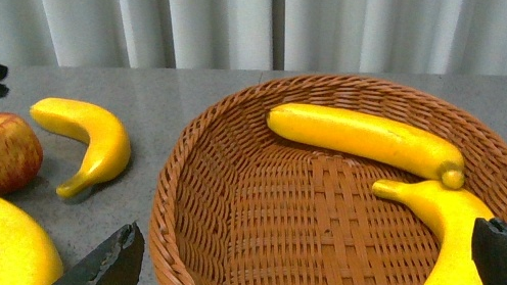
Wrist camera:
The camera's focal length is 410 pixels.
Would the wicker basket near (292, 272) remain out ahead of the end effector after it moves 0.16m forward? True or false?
False

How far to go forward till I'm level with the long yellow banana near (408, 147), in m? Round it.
0.21

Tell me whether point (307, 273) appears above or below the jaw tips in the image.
Below

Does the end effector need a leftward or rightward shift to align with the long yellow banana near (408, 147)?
right

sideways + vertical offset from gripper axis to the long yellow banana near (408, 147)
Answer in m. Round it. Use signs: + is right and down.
[0.11, 0.10]

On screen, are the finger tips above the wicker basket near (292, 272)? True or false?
True

